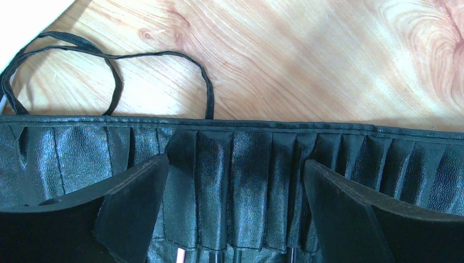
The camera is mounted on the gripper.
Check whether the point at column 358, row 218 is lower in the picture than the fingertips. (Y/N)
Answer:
Y
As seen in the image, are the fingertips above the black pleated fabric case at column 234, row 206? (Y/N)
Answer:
Y
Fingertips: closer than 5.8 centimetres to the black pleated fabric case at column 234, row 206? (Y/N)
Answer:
Y
